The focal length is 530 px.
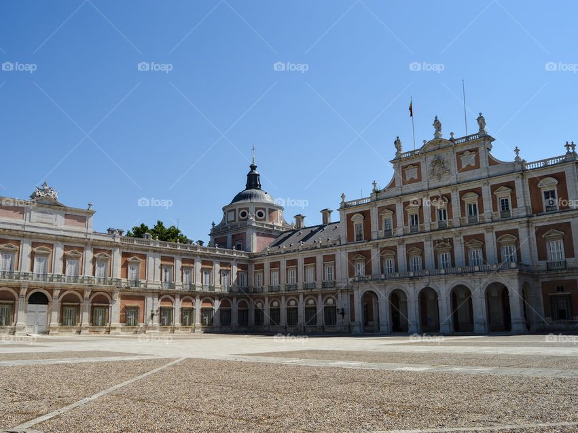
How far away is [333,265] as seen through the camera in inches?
1961

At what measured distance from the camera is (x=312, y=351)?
695 inches

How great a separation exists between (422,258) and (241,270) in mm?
21110

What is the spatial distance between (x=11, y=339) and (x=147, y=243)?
2021 cm

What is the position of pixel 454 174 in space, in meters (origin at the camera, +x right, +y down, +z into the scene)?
(13.19, -3.38, 42.17)

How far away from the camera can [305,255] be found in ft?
172

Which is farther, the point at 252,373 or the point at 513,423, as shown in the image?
the point at 252,373

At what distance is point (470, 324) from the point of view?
40.5m

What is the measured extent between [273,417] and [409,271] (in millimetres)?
38034

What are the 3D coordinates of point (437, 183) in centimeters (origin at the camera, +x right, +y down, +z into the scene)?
(1204, -268, 4305)

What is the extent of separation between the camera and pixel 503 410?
6.30m

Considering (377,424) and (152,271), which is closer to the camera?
(377,424)

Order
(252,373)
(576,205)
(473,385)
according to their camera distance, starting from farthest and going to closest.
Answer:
(576,205) → (252,373) → (473,385)

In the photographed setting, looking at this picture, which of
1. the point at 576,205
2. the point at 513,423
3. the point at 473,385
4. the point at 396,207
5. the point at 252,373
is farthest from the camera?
the point at 396,207

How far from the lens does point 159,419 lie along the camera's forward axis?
595cm

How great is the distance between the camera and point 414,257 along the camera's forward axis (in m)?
43.5

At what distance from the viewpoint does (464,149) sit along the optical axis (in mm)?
41963

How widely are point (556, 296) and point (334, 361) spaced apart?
96.1 feet

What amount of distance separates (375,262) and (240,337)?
14.9 m

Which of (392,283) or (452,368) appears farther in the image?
(392,283)

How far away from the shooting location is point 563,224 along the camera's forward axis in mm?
36726

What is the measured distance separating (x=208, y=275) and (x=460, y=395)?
155ft

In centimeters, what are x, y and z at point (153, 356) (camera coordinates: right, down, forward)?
(-384, 399, 1487)
